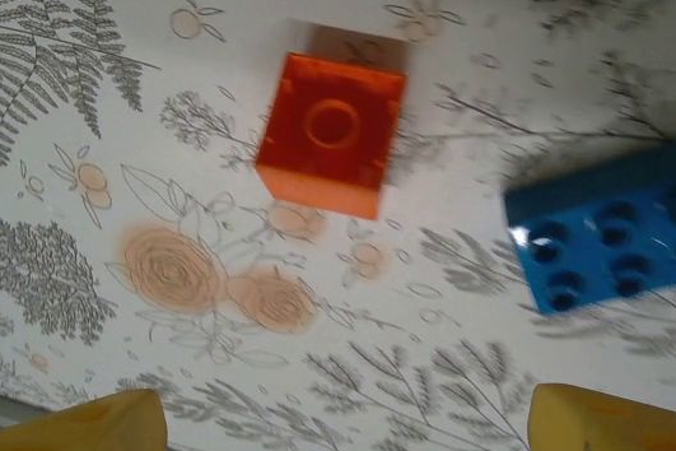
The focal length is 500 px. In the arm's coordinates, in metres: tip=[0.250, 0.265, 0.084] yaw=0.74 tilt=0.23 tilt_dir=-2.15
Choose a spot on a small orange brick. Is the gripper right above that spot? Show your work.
Small orange brick: at (331, 131)
Spot straight below the gripper: (393, 224)
Offset right in the picture ≈ -0.014 m
Offset up in the picture ≈ 0.037 m
Picture right, in the arm's axes = (cos(yaw), sin(yaw)) = (cos(0.74), sin(0.74)) = (0.738, 0.674)
Picture up, in the arm's axes = (-sin(yaw), cos(yaw)) = (-0.674, 0.738)
Move = offset right · picture right + offset up · picture up = -0.014 · (0.738, 0.674) + 0.037 · (-0.674, 0.738) = (-0.035, 0.018) m
Target = tip + move = (0.250, 0.265) + (-0.035, 0.018) = (0.215, 0.283) m
Distance to move = √((-0.035)² + 0.018²) = 0.039 m
Lined up (within 0.02 m)? 0.039 ≥ 0.02, so no
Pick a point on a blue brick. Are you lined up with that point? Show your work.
Blue brick: at (630, 233)
Spot straight below the gripper: (393, 224)
Offset right in the picture ≈ 0.059 m
Offset up in the picture ≈ 0.015 m
Picture right, in the arm's axes = (cos(yaw), sin(yaw)) = (cos(0.74), sin(0.74)) = (0.738, 0.674)
Picture up, in the arm's axes = (-sin(yaw), cos(yaw)) = (-0.674, 0.738)
Move = offset right · picture right + offset up · picture up = 0.059 · (0.738, 0.674) + 0.015 · (-0.674, 0.738) = (0.033, 0.051) m
Target = tip + move = (0.250, 0.265) + (0.033, 0.051) = (0.283, 0.316) m
Distance to move = √(0.033² + 0.051²) = 0.061 m
Lined up (within 0.02 m)? 0.061 ≥ 0.02, so no
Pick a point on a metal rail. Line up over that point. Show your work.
Metal rail: at (7, 405)
Spot straight below the gripper: (393, 224)
Offset right in the picture ≈ -0.198 m
Offset up in the picture ≈ -0.129 m
Picture right, in the arm's axes = (cos(yaw), sin(yaw)) = (cos(0.74), sin(0.74)) = (0.738, 0.674)
Picture up, in the arm's axes = (-sin(yaw), cos(yaw)) = (-0.674, 0.738)
Move = offset right · picture right + offset up · picture up = -0.198 · (0.738, 0.674) + (-0.129) · (-0.674, 0.738) = (-0.059, -0.229) m
Target = tip + move = (0.250, 0.265) + (-0.059, -0.229) = (0.191, 0.036) m
Distance to move = √((-0.059)² + (-0.229)²) = 0.236 m
Lined up before moving (within 0.02 m)? 0.236 ≥ 0.02, so no
